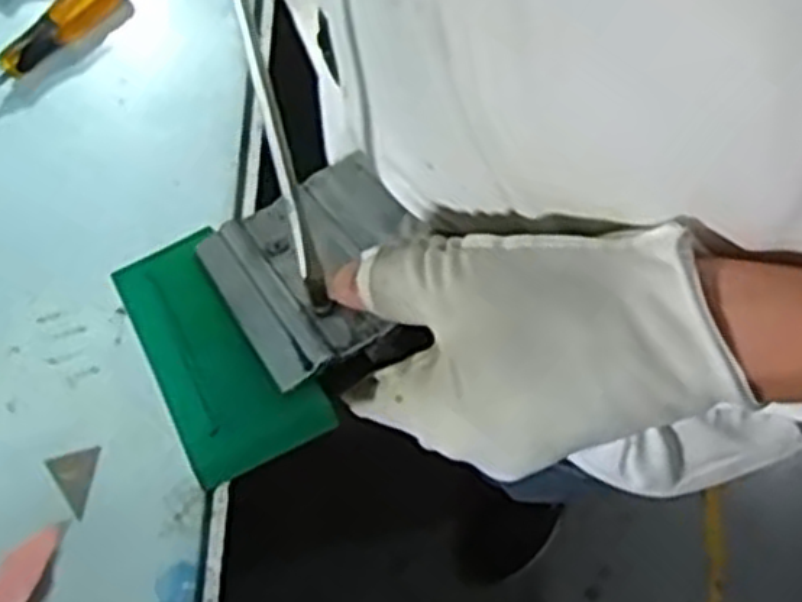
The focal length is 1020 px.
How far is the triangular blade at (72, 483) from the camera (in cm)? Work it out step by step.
Opposite edges: (79, 450), (79, 520)
True size ≈ 4.7 cm
Size in pixels = 520 - 450 = 70 px
Distance = focal length · true size / size in pixels = 1020 · 4.7 / 70 = 68.5 cm
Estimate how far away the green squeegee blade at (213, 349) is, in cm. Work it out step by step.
Opposite edges: (168, 245), (274, 458)
True size ≈ 9.1 cm
Size in pixels = √((274 - 168)² + (458 - 245)²) = 238 px
Distance = focal length · true size / size in pixels = 1020 · 9.1 / 238 = 39.0 cm
